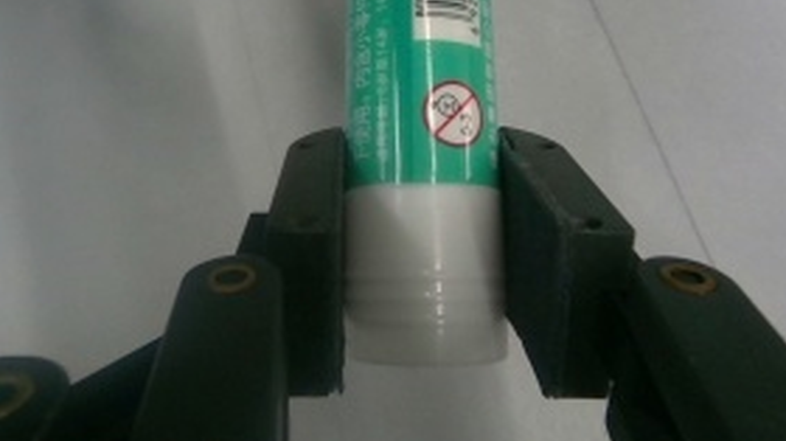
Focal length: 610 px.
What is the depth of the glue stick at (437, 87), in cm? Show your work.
Actual size ≈ 1.9 cm
Edge pixels: (349, 87), (492, 87)
Size in the image = 492 - 349 = 143 px
Depth = focal length · actual size / size in the image = 610 · 1.9 / 143 = 8.1 cm
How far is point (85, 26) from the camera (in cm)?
17.0
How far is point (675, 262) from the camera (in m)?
0.07
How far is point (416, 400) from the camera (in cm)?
13.6
